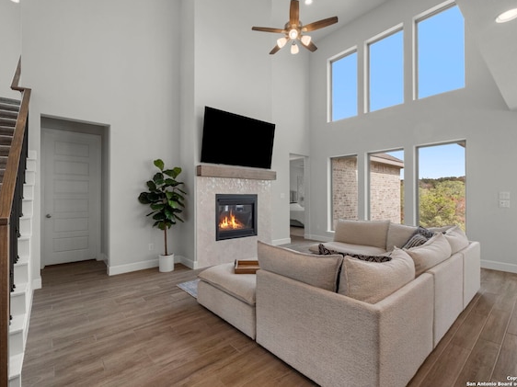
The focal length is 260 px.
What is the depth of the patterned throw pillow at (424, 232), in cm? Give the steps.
Endpoints: (417, 227), (433, 236)
True span: about 22.5 cm
Span in pixels = sqrt((433 - 417)^2 + (236 - 227)^2) = 18 px
Depth = focal length * true span / span in pixels = 260 * 22.5 / 18 = 325.0 cm
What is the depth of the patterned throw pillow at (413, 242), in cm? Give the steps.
Endpoints: (404, 249), (422, 234)
True span: about 27.0 cm
Span in pixels = sqrt((422 - 404)^2 + (249 - 234)^2) = 23 px
Depth = focal length * true span / span in pixels = 260 * 27.0 / 23 = 305.2 cm
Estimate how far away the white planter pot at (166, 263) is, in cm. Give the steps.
Endpoints: (166, 254), (166, 272)
True span: about 29.9 cm
Span in pixels = 272 - 254 = 18 px
Depth = focal length * true span / span in pixels = 260 * 29.9 / 18 = 431.9 cm
